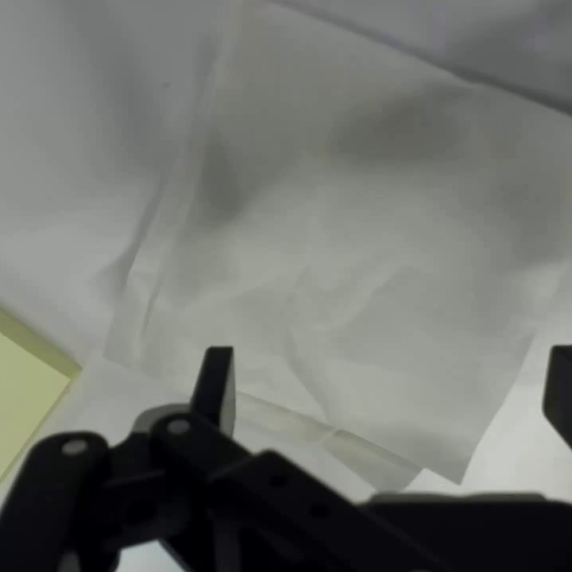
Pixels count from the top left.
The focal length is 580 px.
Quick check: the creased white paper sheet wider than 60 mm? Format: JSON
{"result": true}
